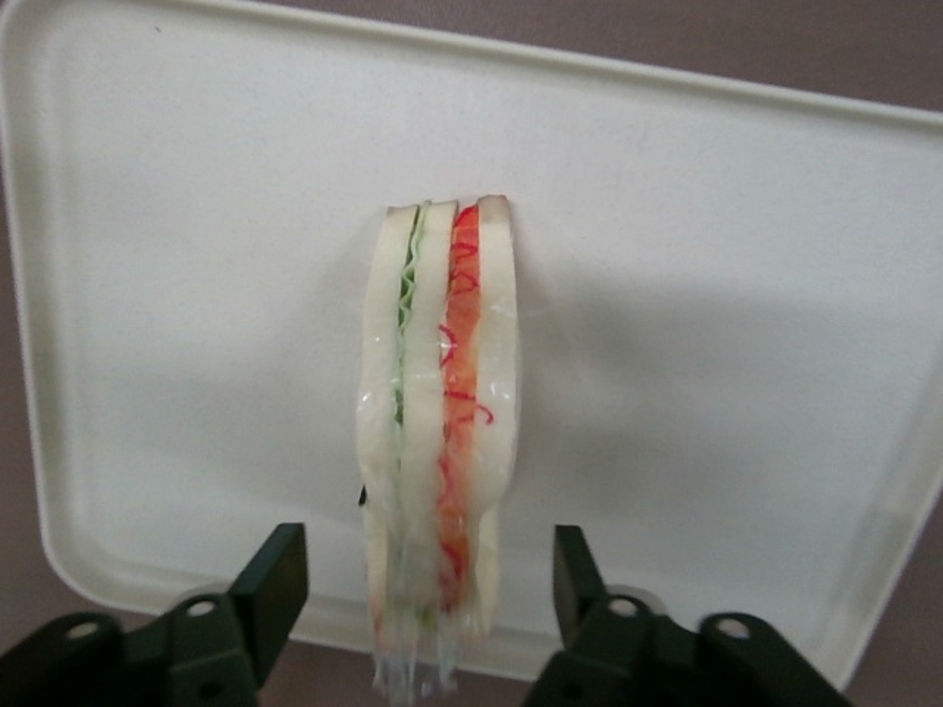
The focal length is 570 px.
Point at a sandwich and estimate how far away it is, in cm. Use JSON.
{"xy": [438, 426], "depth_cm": 15.7}
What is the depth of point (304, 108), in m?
0.210
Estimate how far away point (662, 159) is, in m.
0.207
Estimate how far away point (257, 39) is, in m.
0.204
